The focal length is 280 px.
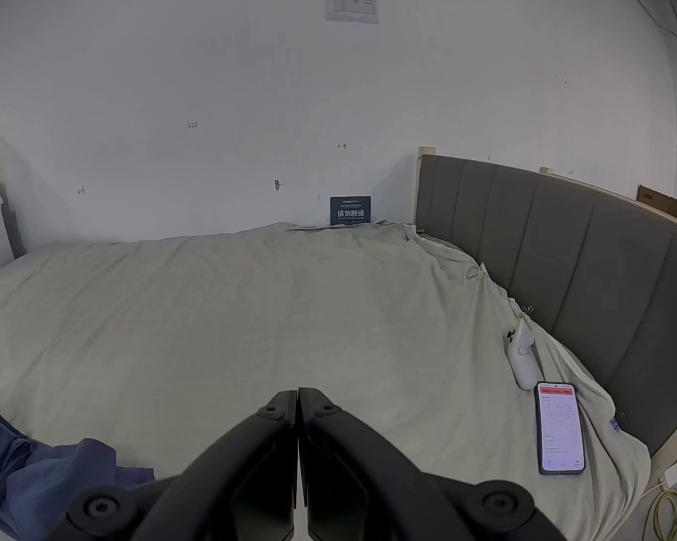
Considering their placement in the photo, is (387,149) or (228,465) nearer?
(228,465)

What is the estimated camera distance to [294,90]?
0.948 meters

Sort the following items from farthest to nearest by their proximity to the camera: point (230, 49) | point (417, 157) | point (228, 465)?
point (417, 157)
point (230, 49)
point (228, 465)

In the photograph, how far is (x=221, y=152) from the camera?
39.34 inches

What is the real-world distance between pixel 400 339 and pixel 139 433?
44.4 centimetres

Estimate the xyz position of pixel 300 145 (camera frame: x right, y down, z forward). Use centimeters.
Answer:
(-14.5, -50.3, 104.7)

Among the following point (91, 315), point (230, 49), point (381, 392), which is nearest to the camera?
point (381, 392)

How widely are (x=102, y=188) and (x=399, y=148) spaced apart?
4.456 feet

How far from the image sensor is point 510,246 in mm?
574

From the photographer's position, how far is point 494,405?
0.348 meters

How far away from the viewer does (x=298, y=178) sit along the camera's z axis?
110.1 cm

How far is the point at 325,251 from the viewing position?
0.850 m

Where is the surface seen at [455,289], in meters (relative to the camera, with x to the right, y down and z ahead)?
(0.273, 0.043, 0.621)

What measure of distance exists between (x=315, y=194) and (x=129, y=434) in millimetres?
1049

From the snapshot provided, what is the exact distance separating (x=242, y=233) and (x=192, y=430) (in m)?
0.859

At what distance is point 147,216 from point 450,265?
3.969 feet

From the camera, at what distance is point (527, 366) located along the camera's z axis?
385 mm

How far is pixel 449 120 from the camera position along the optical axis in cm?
108.8

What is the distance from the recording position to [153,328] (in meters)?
0.472

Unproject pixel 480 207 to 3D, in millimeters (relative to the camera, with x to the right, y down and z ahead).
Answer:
(385, -167, 685)

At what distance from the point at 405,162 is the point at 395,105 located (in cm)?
25.1

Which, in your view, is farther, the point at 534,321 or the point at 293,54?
the point at 293,54

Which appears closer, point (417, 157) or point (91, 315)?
point (91, 315)
